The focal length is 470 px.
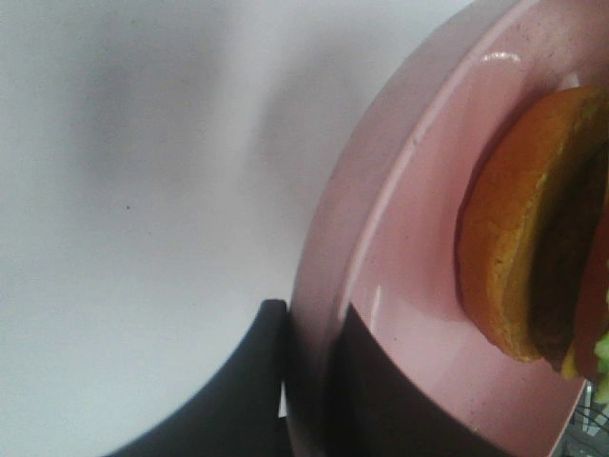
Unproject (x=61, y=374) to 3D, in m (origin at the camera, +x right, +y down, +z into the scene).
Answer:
(-0.089, 0.059, 0.175)

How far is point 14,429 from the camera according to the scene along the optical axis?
0.171 metres

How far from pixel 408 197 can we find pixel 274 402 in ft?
0.283

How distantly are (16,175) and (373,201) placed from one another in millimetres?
123

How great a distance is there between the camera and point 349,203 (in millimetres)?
95

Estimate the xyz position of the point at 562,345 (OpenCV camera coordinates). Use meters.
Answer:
(0.081, 0.042, 0.151)

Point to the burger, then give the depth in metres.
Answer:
(519, 248), 0.147 metres

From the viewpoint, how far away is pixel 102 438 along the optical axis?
0.629ft

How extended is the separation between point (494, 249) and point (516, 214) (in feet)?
0.042

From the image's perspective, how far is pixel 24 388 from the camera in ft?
0.552

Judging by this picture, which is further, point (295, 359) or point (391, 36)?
point (391, 36)

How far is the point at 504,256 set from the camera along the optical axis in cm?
14.8

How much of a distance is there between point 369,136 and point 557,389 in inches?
6.32

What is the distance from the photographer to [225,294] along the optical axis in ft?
0.684

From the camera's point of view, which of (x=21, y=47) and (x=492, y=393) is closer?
(x=21, y=47)

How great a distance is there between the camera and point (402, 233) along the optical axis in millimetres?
148

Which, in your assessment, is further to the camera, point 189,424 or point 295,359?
point 295,359

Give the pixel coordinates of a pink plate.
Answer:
[419, 219]

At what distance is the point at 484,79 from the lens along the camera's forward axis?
142 mm
